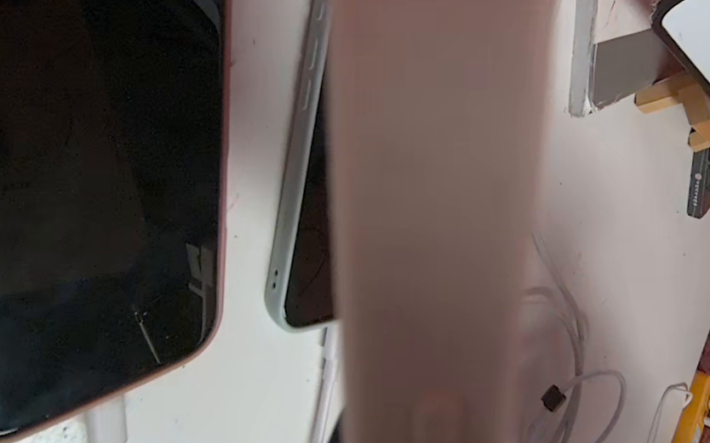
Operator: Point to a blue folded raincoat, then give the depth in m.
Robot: Not visible
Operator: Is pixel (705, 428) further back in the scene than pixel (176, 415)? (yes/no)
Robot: Yes
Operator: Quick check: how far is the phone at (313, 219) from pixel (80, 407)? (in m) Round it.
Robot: 0.09 meters
